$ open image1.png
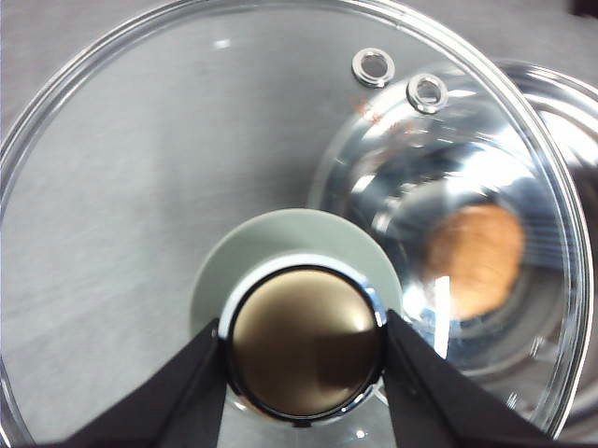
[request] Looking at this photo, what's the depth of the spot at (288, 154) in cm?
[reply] 42.5
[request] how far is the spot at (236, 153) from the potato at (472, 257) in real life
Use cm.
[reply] 24.4
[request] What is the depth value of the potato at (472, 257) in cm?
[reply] 30.7
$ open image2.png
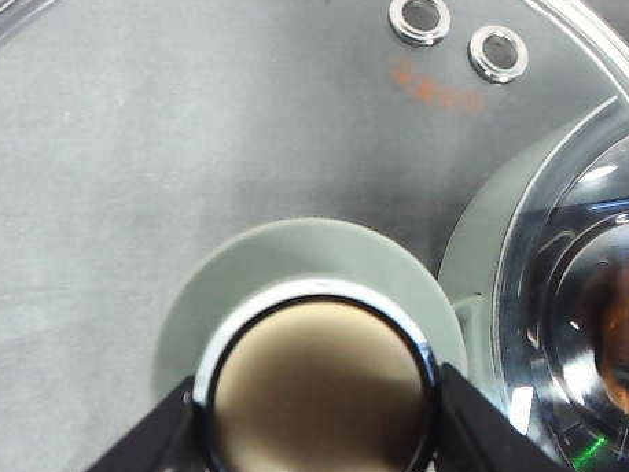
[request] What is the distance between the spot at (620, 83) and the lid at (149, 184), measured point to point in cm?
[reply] 31.8
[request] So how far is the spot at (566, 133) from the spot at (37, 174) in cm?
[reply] 33.7
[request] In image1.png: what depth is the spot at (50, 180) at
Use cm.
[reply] 42.7
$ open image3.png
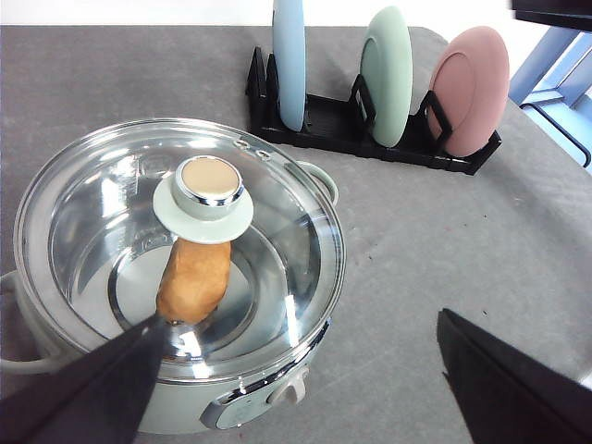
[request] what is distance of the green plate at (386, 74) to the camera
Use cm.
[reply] 58.5
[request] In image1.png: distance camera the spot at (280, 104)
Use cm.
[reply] 43.2
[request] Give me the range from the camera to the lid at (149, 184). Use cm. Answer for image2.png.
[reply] 42.6
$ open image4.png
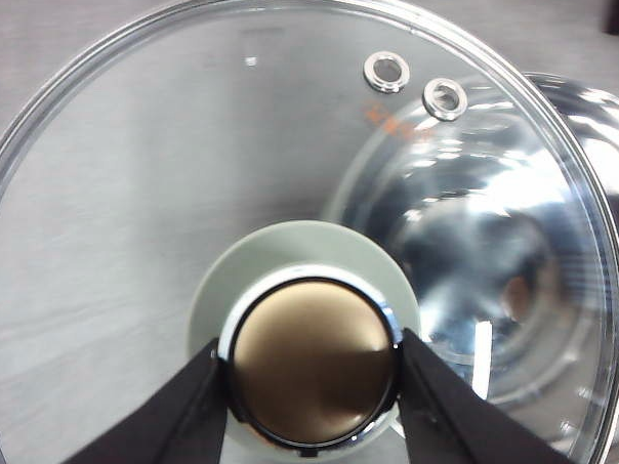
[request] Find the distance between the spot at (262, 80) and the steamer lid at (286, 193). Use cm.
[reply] 11.0
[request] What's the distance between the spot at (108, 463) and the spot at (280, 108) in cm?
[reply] 39.4
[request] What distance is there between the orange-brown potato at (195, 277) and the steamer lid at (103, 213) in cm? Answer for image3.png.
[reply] 10.9
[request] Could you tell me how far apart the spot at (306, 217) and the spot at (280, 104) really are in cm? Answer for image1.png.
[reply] 32.5
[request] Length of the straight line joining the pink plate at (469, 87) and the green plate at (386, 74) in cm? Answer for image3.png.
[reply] 14.3
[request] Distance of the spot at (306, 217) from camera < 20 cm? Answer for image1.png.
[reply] yes
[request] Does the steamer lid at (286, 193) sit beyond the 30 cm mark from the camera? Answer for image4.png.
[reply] yes
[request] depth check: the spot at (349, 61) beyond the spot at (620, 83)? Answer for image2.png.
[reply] yes
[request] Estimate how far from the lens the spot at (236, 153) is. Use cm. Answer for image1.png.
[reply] 42.7
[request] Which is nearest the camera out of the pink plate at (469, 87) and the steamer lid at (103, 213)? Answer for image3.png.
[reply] steamer lid
